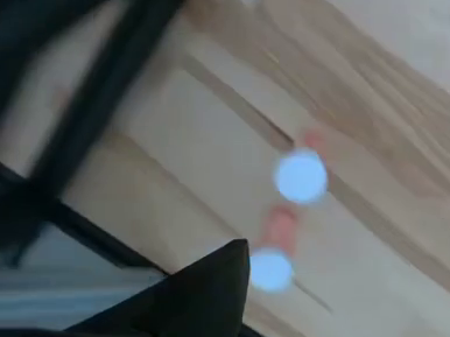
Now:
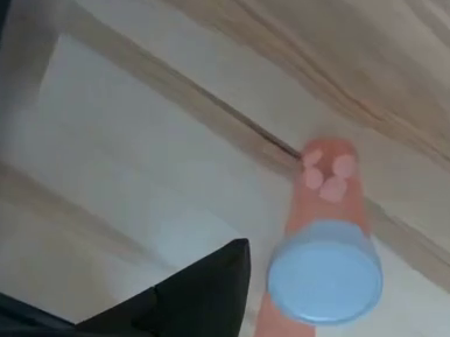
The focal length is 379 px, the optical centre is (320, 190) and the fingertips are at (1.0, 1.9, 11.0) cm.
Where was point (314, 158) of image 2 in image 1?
[300, 142]
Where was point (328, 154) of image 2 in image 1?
[309, 139]
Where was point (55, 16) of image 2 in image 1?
[176, 58]
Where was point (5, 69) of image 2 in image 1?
[143, 82]
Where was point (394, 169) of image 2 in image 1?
[345, 152]
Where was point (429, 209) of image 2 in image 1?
[365, 178]
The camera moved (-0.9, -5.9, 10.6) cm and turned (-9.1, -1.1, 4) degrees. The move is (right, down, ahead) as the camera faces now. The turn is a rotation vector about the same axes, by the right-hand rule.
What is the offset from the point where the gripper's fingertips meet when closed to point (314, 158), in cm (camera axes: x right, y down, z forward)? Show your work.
Same point in image 1: (300, 142)
Lens distortion: small
Without the rotation = (300, 142) rotated by (9.1, 1.1, -4) degrees = (301, 80)
Parallax in y = 80 - 158 = -78 px
Pixels from centre = 80 - 190 = -110 px
Depth = (focal length * move down - pixels from centre * move ahead) / parallax = (379 * (-5.9) - (-110) * 10.6) / (-78) = (-2236.1 - (-1166)) / (-78) = -1070.1 / (-78) = 13.7 cm
Right of the camera = (x - centre x) * depth / focal length = (314 - 320) * 13.7 / 379 = -0.2 cm
Down from the camera = (y - centre y) * depth / focal length = (158 - 190) * 13.7 / 379 = -1.2 cm
From the fingertips = (right, down, depth) - fingertips = (-0.2, -1.2, 13.7) - (1.0, 1.9, 11.0) = (-1.2, -3.1, 2.7) cm
Between the fingers? no
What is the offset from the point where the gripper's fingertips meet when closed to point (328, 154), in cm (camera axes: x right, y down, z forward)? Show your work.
Same point in image 1: (309, 139)
Lens distortion: small
Without the rotation = (309, 139) rotated by (9.1, 1.1, -4) degrees = (310, 77)
Parallax in y = 77 - 154 = -77 px
Pixels from centre = 77 - 190 = -113 px
Depth = (focal length * move down - pixels from centre * move ahead) / parallax = (379 * (-5.9) - (-113) * 10.6) / (-77) = (-2236.1 - (-1197.8)) / (-77) = -1038.3 / (-77) = 13.5 cm
Right of the camera = (x - centre x) * depth / focal length = (328 - 320) * 13.5 / 379 = 0.3 cm
Down from the camera = (y - centre y) * depth / focal length = (154 - 190) * 13.5 / 379 = -1.3 cm
From the fingertips = (right, down, depth) - fingertips = (0.3, -1.3, 13.5) - (1.0, 1.9, 11.0) = (-0.7, -3.2, 2.5) cm
Between the fingers? no
